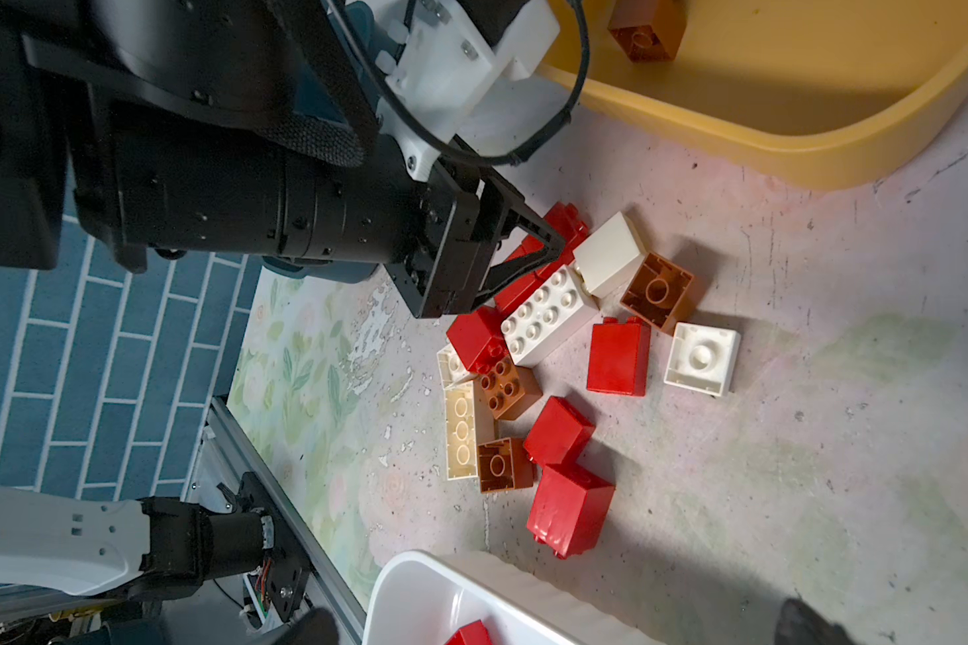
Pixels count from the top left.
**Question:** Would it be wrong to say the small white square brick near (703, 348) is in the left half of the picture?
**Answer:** Yes.

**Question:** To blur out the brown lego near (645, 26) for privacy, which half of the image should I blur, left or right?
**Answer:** Right.

